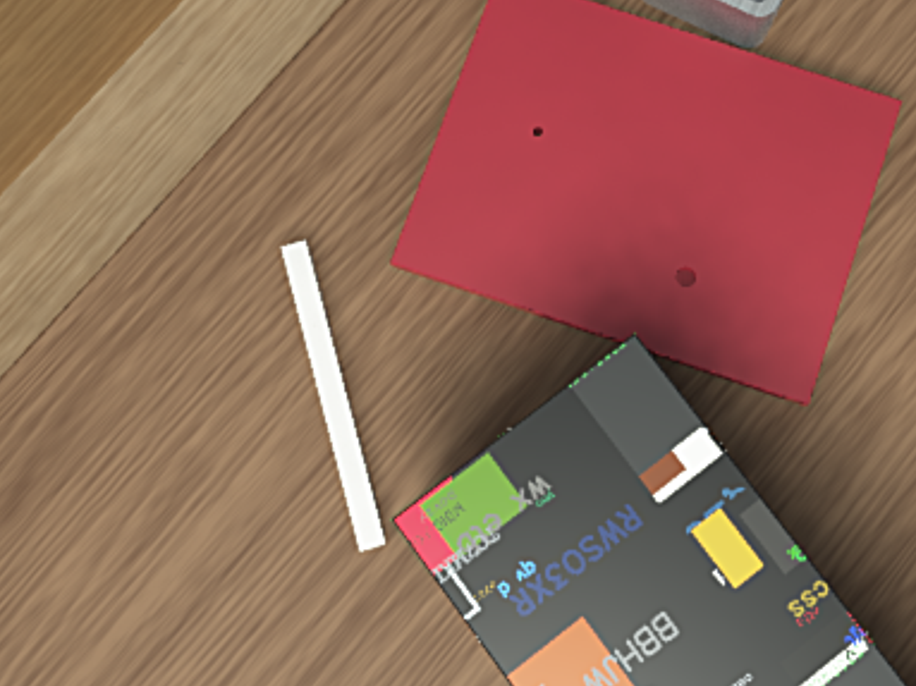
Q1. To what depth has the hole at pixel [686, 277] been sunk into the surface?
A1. ~0.007 m

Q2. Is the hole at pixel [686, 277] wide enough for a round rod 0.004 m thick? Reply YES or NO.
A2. YES

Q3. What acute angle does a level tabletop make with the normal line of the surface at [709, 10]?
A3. ~0 degrees

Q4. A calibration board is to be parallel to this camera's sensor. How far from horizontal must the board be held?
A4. ~8 degrees

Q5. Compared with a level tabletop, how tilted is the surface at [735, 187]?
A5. ~0 degrees

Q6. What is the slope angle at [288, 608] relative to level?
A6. ~0 degrees

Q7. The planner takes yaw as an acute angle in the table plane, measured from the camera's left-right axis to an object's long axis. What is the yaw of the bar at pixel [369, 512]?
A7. ~74 degrees

